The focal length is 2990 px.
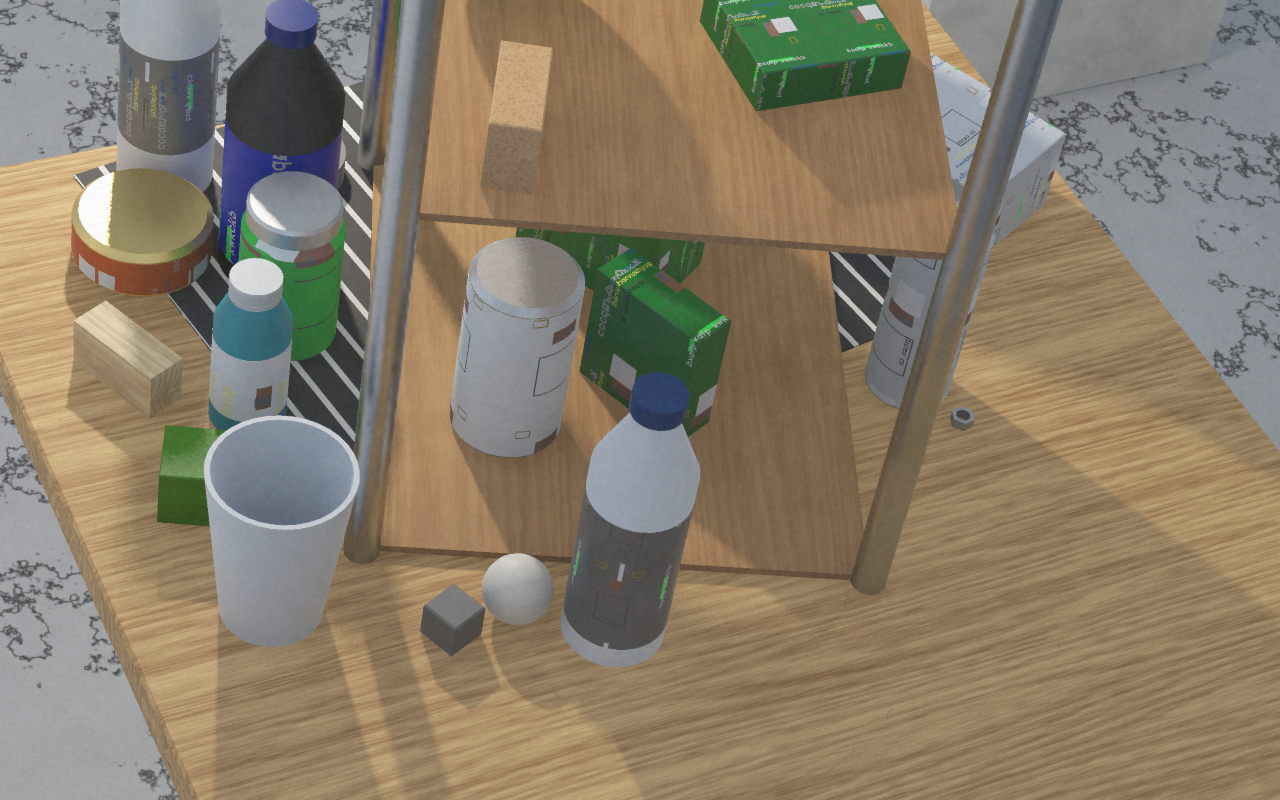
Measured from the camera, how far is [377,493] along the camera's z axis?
164.4cm

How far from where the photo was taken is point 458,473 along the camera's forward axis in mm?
1735

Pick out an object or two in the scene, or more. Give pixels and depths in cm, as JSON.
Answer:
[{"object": "nut", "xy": [962, 414], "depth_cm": 183.4}, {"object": "bottle", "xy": [632, 528], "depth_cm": 157.8}]

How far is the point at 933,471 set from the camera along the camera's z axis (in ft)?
5.906

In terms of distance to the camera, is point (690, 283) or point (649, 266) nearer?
point (649, 266)

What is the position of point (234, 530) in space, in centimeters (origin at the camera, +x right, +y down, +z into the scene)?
(-21.1, 6.8, 156.0)

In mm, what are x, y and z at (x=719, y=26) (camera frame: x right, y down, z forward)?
(43, -203, 1626)

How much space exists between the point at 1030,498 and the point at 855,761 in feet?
0.792

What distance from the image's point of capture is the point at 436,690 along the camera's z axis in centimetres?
163.0

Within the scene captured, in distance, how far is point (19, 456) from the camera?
2.631m

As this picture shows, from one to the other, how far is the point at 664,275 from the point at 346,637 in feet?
0.945

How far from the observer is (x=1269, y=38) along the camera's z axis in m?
3.323

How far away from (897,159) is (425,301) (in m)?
0.366

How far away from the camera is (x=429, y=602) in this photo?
1.641 metres

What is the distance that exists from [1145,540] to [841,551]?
191 millimetres

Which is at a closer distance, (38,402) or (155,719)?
(155,719)

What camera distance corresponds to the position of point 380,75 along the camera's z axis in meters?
1.860

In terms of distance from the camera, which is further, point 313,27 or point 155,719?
point 313,27
